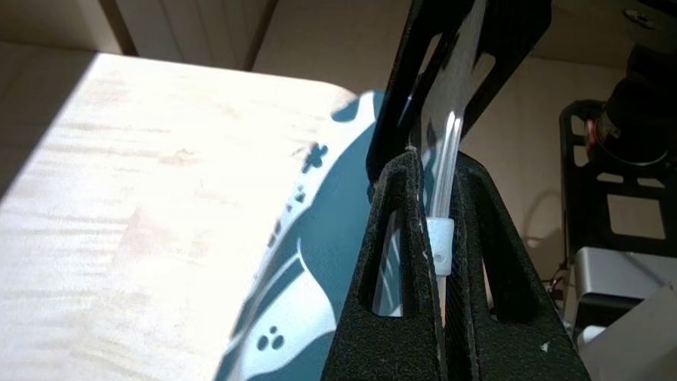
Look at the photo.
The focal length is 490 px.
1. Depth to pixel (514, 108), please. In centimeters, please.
around 134.5 centimeters
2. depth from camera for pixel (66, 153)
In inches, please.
around 13.5 inches
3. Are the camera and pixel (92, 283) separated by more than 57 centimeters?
no
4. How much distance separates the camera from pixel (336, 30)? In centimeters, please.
around 152.5 centimeters
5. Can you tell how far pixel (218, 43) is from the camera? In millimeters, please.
around 1158 millimeters
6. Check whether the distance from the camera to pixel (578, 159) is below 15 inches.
no
